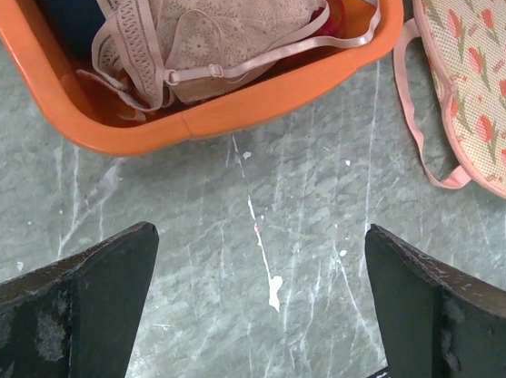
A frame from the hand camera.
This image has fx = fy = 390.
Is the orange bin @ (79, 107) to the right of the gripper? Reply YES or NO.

NO

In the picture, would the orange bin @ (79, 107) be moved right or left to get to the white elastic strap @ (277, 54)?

right

